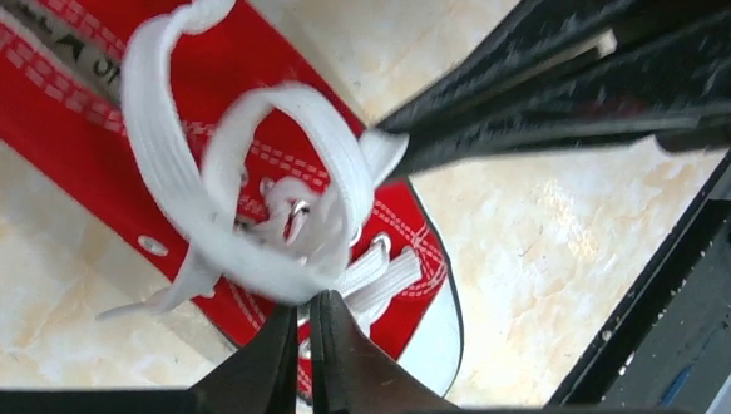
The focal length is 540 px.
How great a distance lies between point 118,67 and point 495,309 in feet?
0.734

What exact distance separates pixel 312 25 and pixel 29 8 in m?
0.115

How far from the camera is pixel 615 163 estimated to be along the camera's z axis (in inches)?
12.55

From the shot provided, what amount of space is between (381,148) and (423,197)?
114mm

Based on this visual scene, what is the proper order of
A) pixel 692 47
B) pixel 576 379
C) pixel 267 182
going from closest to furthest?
pixel 692 47, pixel 267 182, pixel 576 379

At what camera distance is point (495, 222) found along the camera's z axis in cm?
27.2

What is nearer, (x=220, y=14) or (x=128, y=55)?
(x=128, y=55)

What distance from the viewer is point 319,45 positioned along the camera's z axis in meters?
0.203

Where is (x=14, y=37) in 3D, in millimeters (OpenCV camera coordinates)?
(-62, -30, 90)

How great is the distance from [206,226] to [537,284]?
0.232m

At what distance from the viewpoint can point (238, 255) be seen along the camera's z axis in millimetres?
112

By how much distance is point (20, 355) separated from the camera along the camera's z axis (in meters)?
0.160

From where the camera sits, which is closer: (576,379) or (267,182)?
(267,182)

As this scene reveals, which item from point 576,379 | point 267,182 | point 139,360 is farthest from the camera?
point 576,379

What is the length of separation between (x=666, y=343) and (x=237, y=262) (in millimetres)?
364

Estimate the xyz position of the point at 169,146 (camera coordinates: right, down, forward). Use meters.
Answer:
(-0.037, -0.011, 0.099)

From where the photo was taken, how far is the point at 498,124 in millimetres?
119

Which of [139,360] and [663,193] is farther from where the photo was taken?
[663,193]

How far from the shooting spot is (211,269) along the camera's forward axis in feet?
0.420

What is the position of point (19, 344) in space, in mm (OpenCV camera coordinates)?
(-110, 43, 159)

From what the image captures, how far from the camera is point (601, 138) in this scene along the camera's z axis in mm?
155

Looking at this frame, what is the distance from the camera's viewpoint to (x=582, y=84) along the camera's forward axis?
0.109m

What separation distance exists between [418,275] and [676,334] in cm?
28.6
